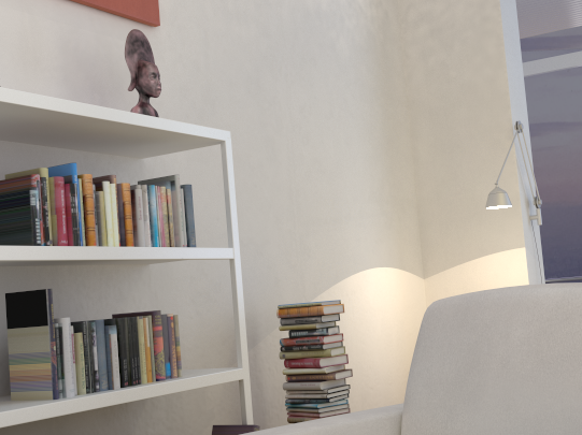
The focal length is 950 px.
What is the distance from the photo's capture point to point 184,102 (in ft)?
14.1

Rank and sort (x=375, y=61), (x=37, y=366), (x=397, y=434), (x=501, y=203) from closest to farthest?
(x=397, y=434), (x=37, y=366), (x=501, y=203), (x=375, y=61)

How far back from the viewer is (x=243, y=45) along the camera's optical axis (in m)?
4.78

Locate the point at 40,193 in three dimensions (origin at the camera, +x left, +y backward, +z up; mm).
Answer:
(774, -2956, 73)

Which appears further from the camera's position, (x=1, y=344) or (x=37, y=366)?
(x=1, y=344)

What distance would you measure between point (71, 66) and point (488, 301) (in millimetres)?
2134

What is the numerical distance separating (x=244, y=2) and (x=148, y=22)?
870 millimetres

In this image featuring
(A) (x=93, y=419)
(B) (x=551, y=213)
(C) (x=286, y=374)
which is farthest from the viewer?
(B) (x=551, y=213)

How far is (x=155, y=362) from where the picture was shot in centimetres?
333

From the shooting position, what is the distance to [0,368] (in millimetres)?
3243

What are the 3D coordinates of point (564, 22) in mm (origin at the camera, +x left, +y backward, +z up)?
(-2808, -9775, 2012)

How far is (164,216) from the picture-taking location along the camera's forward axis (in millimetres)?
3464

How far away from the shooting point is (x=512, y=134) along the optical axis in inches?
239

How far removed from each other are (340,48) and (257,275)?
1726mm

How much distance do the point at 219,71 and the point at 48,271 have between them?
4.97 feet

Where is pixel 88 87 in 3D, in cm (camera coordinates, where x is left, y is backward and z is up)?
(80, -378, 51)

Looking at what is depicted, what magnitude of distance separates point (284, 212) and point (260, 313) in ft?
1.92

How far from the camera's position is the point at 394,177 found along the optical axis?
6143mm

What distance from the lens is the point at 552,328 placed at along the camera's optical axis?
6.71 ft

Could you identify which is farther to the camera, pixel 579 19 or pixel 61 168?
pixel 579 19

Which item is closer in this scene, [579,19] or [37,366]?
[37,366]

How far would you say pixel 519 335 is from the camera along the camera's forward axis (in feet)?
6.90

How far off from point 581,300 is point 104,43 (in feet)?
8.13
